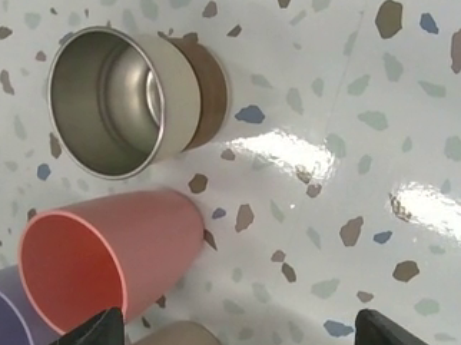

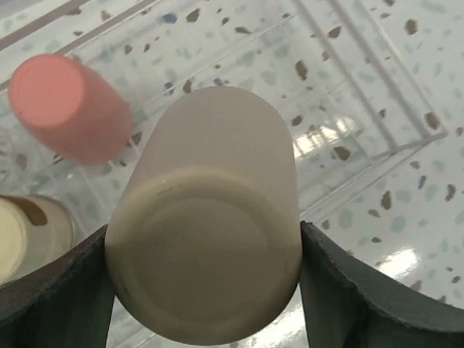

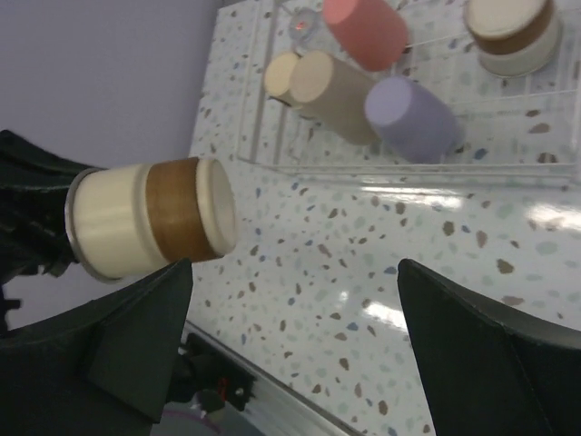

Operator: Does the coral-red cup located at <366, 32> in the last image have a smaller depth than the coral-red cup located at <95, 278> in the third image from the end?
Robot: No.
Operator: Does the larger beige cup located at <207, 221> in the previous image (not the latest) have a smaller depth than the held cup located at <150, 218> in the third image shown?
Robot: Yes.
